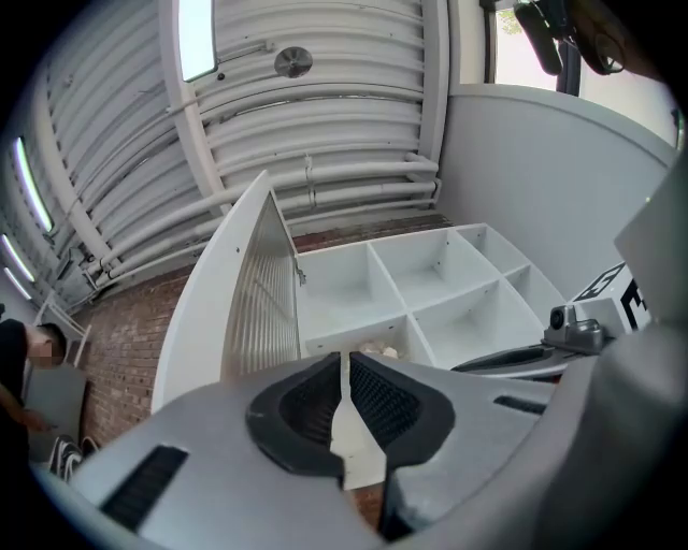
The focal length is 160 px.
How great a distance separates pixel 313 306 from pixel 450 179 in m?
1.484

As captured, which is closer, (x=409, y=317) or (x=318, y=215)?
(x=409, y=317)

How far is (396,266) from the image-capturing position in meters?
0.755

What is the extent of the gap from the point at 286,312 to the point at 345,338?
0.599 ft

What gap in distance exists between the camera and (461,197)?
109.2cm

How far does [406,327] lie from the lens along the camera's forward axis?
0.412 metres

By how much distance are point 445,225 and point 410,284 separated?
89.0 cm

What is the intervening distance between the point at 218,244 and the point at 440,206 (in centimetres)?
174.1

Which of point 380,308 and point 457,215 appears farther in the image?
point 457,215

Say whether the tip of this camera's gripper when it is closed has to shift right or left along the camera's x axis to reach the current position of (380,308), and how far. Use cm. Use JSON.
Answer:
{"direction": "right", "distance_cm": 13.0}

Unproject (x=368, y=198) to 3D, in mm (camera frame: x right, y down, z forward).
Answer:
(164, -544, 1110)

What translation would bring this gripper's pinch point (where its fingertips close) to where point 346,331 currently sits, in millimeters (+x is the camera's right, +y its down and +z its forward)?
(-5, 88, 271)

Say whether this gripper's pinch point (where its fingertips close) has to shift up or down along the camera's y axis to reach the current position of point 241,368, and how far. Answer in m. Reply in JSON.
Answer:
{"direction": "down", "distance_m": 0.035}

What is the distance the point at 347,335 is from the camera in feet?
1.305

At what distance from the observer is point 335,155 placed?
47.46 inches

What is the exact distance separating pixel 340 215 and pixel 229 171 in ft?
3.282

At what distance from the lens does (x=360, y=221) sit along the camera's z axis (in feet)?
4.366

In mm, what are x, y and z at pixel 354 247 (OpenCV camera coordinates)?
(33, -97, 612)

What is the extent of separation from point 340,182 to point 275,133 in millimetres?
665

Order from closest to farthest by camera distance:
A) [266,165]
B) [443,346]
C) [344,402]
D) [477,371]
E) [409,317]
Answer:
[477,371]
[409,317]
[344,402]
[443,346]
[266,165]

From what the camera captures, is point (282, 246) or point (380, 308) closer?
point (282, 246)

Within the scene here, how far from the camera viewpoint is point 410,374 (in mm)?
70

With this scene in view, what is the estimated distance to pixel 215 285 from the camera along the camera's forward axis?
0.122m

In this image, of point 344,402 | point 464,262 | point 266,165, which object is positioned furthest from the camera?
point 266,165

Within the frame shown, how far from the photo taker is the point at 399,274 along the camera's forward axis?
31.63 inches

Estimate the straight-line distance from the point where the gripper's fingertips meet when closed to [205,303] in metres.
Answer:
0.122

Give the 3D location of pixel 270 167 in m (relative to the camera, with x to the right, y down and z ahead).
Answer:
(-0.619, -0.877, 1.131)
